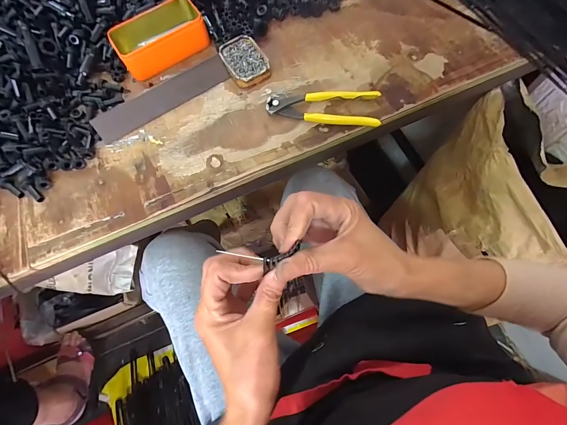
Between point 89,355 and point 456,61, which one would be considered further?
point 89,355

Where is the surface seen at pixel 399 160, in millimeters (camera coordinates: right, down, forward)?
(447, -200, 1137)

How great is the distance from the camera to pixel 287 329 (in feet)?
3.328

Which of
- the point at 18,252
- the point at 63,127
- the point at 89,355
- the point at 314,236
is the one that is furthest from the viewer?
the point at 89,355

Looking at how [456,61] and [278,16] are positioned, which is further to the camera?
[278,16]

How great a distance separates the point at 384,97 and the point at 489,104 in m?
0.194

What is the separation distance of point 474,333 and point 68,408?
949mm

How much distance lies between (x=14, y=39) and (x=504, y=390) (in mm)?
738

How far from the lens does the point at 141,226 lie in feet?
1.349

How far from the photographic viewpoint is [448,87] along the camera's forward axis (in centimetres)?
43.4

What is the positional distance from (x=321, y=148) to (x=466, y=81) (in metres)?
0.238

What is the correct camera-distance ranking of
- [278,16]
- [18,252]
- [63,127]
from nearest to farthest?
[18,252] → [63,127] → [278,16]

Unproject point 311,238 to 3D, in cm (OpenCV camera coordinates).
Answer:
(2.7, 2.5, 28.7)

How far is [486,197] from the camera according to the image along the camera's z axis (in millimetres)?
471

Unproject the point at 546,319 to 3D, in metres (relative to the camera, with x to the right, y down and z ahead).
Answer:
(0.259, 0.106, 0.290)

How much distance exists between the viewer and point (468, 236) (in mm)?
515

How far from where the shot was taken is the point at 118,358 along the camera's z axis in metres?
1.051

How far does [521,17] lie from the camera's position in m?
0.466

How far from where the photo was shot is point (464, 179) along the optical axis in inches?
21.42

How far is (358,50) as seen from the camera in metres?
0.473

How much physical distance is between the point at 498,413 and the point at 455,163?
0.470m

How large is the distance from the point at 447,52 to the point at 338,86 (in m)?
0.176

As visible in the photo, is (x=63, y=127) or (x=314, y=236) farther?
(x=63, y=127)
